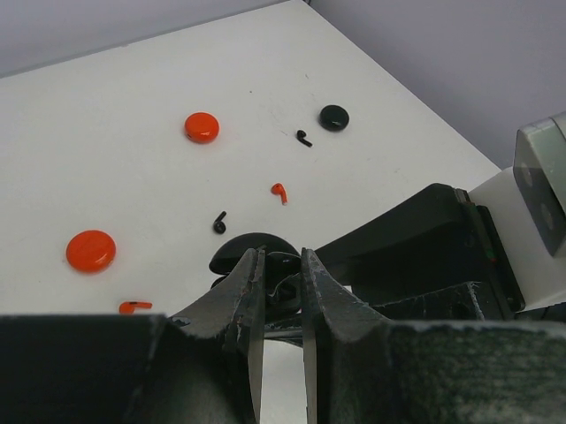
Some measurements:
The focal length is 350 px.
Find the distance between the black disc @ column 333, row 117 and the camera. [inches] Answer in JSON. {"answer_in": 22}
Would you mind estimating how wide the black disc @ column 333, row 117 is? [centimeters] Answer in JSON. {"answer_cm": 5}
